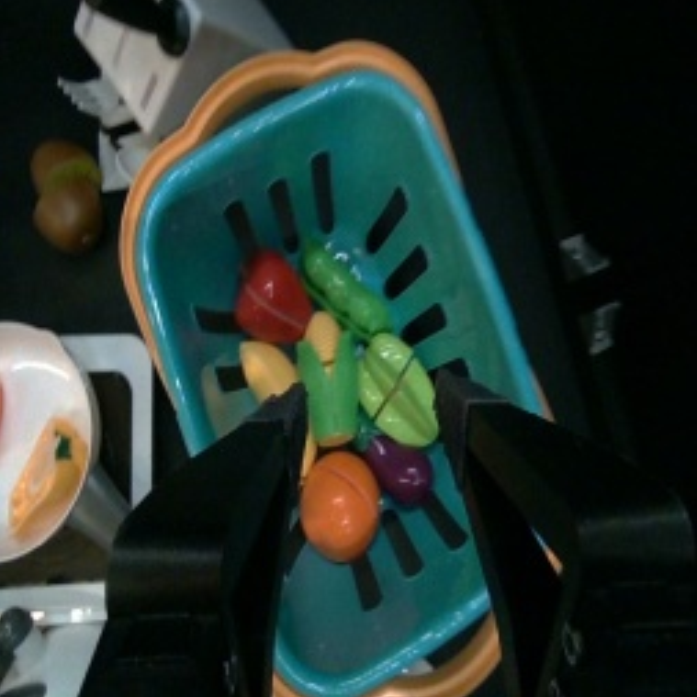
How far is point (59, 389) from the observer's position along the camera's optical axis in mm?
324

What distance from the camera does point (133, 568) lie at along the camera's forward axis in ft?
0.23

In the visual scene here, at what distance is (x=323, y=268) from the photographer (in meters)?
0.33

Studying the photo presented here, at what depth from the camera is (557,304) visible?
14.51 inches

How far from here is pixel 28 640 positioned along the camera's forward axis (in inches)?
11.51

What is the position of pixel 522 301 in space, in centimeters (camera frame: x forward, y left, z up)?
(37.0, -14.9, 3.0)

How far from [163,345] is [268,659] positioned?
0.17 metres

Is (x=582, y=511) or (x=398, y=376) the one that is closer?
(x=582, y=511)

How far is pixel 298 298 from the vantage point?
331 millimetres

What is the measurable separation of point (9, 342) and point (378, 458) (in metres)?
0.28

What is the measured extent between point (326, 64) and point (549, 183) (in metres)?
0.22

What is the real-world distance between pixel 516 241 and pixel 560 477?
322mm

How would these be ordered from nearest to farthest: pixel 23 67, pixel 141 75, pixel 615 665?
1. pixel 615 665
2. pixel 141 75
3. pixel 23 67

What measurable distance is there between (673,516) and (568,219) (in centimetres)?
32.7

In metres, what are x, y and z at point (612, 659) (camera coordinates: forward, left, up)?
(0.064, -0.040, -0.035)

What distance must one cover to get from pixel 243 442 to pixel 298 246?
0.26 m

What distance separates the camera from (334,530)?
0.29m

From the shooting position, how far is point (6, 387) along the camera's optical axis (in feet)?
1.07

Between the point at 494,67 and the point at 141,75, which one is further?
the point at 494,67

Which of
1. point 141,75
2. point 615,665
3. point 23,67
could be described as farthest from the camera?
point 23,67

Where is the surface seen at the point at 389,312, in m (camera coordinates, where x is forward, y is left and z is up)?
(0.344, -0.033, 0.021)

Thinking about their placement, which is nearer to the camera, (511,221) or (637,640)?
(637,640)

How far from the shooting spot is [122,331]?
1.128 feet
